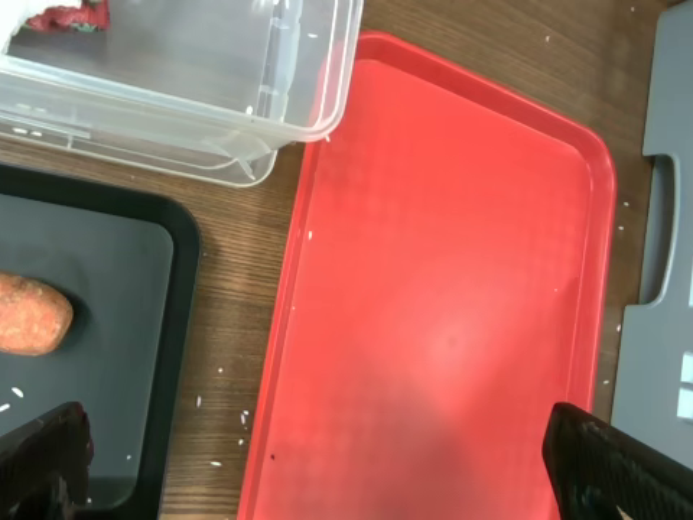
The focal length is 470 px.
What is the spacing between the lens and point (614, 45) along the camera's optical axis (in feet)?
1.55

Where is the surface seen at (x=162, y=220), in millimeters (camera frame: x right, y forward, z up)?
(-107, 267, 23)

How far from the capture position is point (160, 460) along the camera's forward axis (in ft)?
0.84

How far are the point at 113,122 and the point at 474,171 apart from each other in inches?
10.52

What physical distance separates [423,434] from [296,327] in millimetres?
132

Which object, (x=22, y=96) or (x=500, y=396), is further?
(x=500, y=396)

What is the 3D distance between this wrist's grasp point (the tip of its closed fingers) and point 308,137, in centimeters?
14.5

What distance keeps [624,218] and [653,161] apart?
0.246ft

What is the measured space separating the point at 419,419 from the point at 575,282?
198 millimetres

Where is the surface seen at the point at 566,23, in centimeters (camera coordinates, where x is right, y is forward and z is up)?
(20.4, 44.3, 21.9)

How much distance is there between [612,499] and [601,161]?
0.42 m

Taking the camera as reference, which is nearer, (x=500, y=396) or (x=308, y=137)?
(x=308, y=137)

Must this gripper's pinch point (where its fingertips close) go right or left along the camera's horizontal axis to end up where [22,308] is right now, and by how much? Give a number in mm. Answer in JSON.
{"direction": "left", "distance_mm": 146}

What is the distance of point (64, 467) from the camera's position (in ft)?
0.27

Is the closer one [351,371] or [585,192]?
[351,371]

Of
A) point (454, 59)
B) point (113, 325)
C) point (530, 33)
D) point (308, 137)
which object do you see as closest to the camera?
point (308, 137)

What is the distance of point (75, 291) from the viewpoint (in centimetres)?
25.2

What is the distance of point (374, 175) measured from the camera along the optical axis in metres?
0.34

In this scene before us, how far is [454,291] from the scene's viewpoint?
369 millimetres

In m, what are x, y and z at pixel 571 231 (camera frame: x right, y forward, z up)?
(0.202, 0.431, 0.025)

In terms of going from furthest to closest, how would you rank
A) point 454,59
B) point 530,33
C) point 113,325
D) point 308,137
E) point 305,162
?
point 530,33 > point 454,59 > point 305,162 > point 113,325 > point 308,137

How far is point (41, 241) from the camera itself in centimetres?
24.5

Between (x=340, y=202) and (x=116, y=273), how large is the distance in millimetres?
151

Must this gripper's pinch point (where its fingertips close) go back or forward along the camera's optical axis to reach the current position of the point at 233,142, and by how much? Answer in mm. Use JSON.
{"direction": "forward", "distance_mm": 147}

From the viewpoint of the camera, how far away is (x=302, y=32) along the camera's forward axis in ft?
0.94

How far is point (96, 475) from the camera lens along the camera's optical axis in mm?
254

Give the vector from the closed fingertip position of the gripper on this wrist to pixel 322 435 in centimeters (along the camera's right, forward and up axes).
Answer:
(-1.0, 22.1, -8.5)
